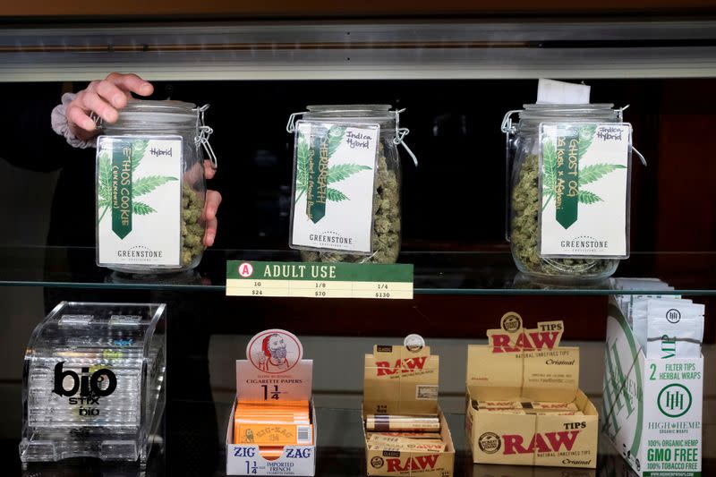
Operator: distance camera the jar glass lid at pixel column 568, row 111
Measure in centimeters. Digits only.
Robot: 119.9
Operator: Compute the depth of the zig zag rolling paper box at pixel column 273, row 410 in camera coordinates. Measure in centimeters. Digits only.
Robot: 127.5
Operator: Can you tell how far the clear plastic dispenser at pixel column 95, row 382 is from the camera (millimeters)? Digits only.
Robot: 1244
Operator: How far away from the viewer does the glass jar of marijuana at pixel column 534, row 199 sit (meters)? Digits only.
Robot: 1.190
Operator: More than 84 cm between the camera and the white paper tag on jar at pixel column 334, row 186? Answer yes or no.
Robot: Yes.
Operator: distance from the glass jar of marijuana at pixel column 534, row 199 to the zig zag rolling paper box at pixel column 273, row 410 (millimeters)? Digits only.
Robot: 364
